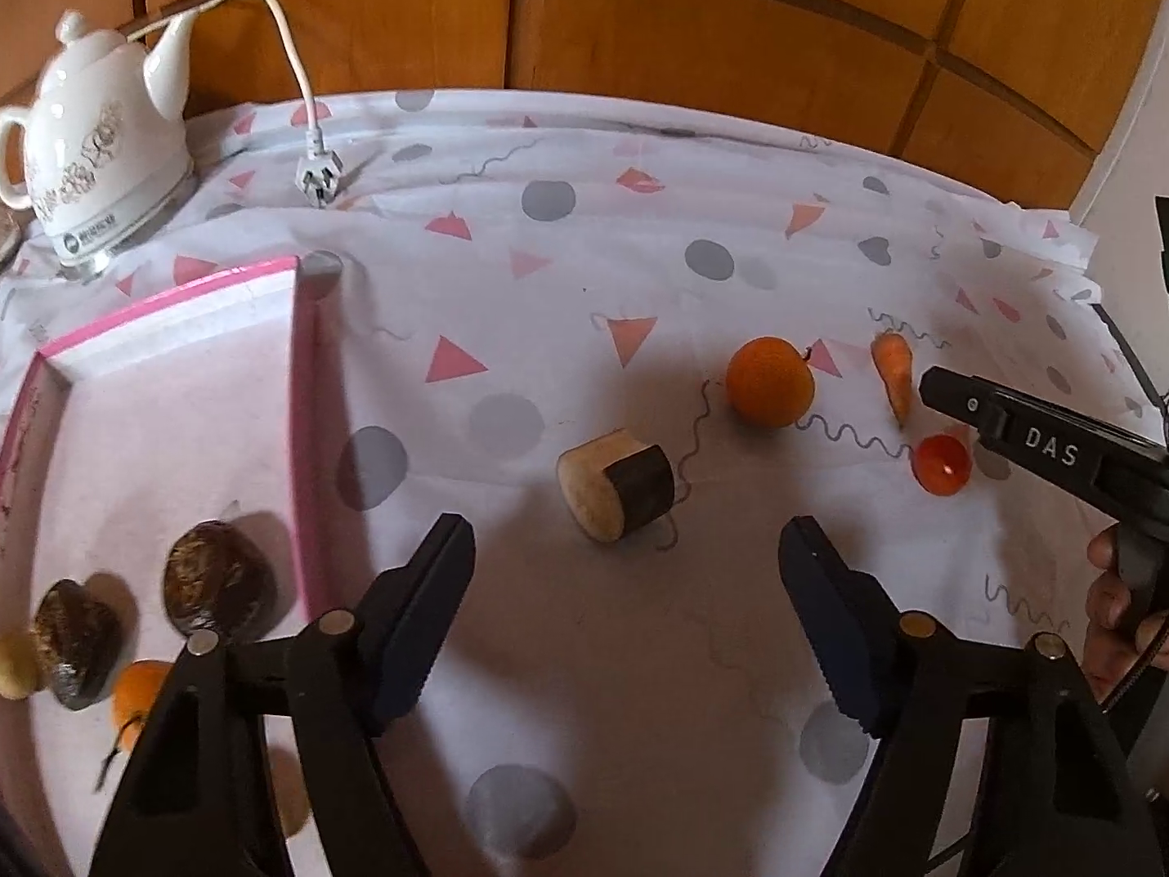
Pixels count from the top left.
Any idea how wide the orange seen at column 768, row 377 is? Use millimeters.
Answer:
~37 mm
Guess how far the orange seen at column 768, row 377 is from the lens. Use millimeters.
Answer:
~194 mm
